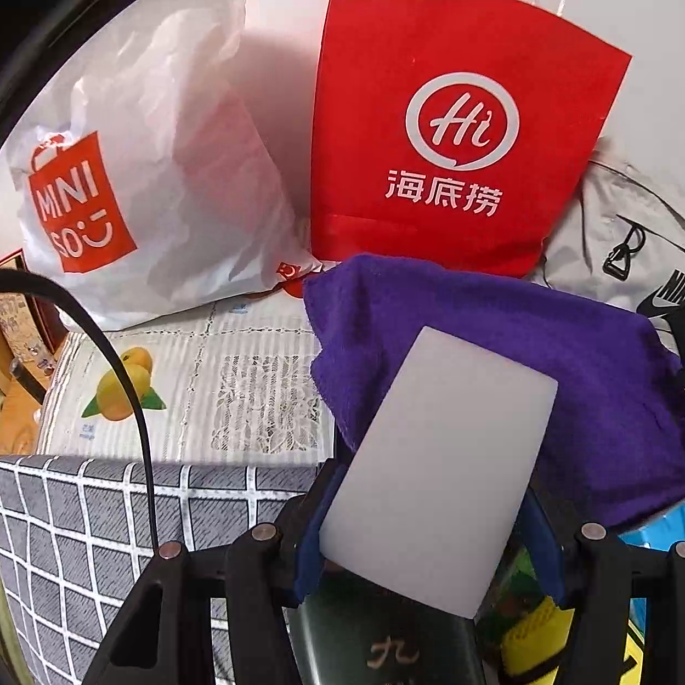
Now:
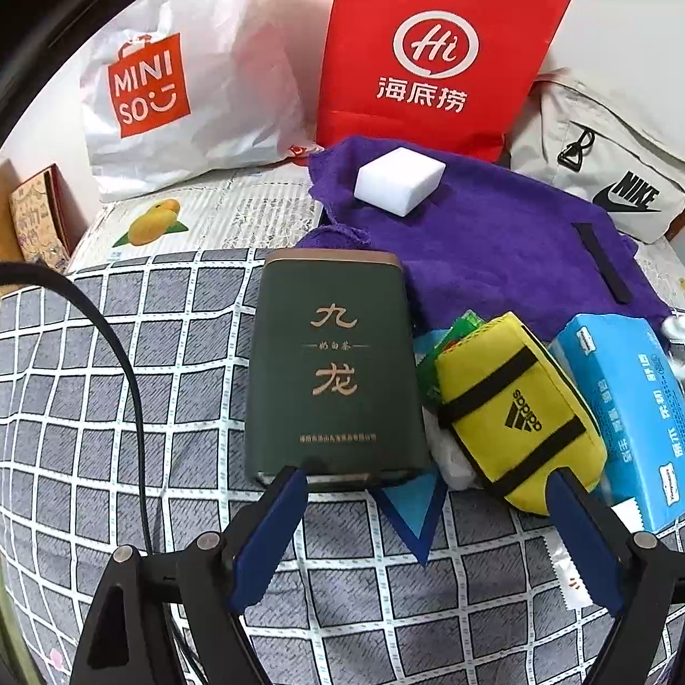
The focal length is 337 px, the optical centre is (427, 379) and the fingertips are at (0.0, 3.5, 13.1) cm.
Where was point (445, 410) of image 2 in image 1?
[509, 679]
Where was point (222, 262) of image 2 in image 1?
[217, 492]
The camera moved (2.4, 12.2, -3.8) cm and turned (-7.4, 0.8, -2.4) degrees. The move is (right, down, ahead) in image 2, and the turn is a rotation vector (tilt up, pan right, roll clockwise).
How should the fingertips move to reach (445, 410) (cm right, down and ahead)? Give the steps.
Same point in image 1: (509, 679)
Lens distortion: too large to triangulate
Depth ≈ 17.6 cm
Right of the camera = (x - centre x) * depth / focal length = (445 - 427) * 17.6 / 337 = 0.9 cm
Down from the camera = (y - centre y) * depth / focal length = (410 - 379) * 17.6 / 337 = 1.6 cm
Offset = (right, down, depth) - fingertips = (0.9, 1.6, 17.6) - (0.0, 3.5, 13.1) = (0.9, -1.9, 4.5) cm
If I closed now, would that point be between the fingertips? no
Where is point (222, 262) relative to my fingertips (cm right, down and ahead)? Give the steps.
Same point in image 1: (217, 492)
Lens distortion: too large to triangulate
Depth ≈ 19.9 cm
Right of the camera ≈ -14.7 cm
Down from the camera ≈ -8.4 cm
Offset = (right, down, depth) - fingertips = (-14.7, -8.4, 19.9) - (0.0, 3.5, 13.1) = (-14.7, -11.9, 6.8) cm
If I closed now, would that point be between the fingertips? no
